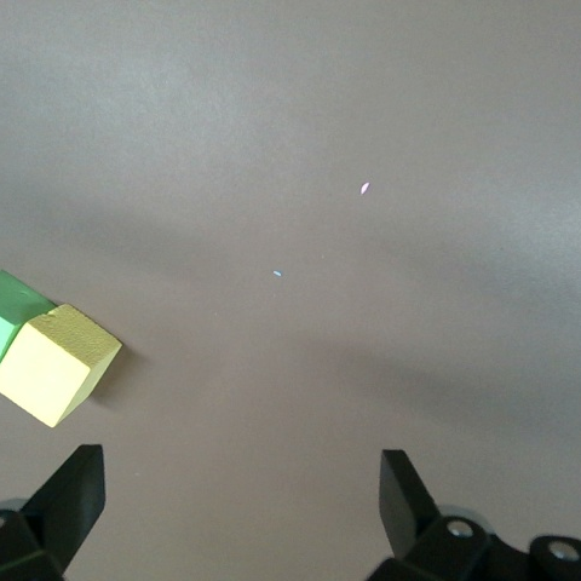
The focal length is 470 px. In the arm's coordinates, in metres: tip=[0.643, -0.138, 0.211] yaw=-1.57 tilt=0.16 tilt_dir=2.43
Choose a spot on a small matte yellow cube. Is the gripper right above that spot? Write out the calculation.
Small matte yellow cube: at (59, 354)
Where the gripper would land: (288, 316)
Gap right in the picture ≈ -0.163 m
Gap up in the picture ≈ -0.016 m
Picture right, in the arm's axes = (cos(yaw), sin(yaw)) = (cos(-1.57), sin(-1.57)) = (0.001, -1.000)
Picture up, in the arm's axes = (-sin(yaw), cos(yaw)) = (1.000, 0.001)
Move = gap right × picture right + gap up × picture up = -0.163 × (0.001, -1.000) + (-0.016) × (1.000, 0.001) = (-0.016, 0.163) m
Target = tip + move = (0.643, -0.138) + (-0.016, 0.163) = (0.627, 0.025) m
Length of the move = √((-0.016)² + 0.163²) = 0.164 m
Lined up (within 0.02 m)? 0.164 ≥ 0.02, so no
